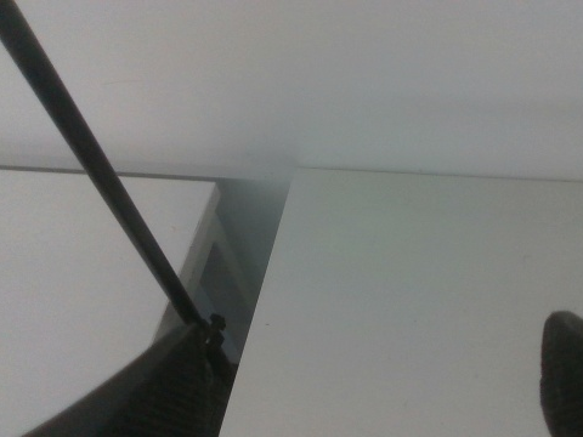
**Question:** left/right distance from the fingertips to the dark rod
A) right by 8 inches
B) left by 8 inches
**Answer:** B) left by 8 inches

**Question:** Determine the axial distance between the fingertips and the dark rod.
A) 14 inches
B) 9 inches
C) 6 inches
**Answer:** B) 9 inches

